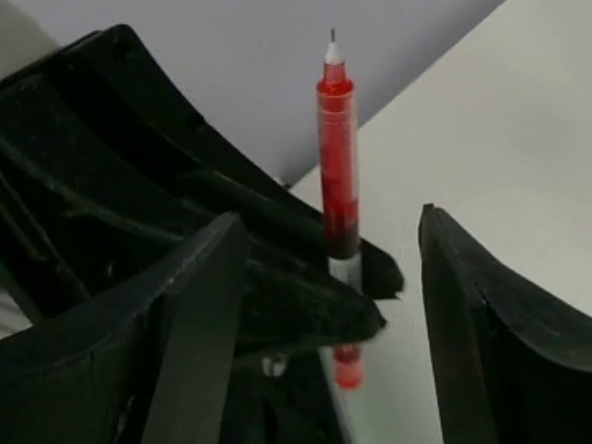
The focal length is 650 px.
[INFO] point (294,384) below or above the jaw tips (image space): Below.
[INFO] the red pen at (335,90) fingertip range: 3.1 cm.
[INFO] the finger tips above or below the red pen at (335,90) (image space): Below.
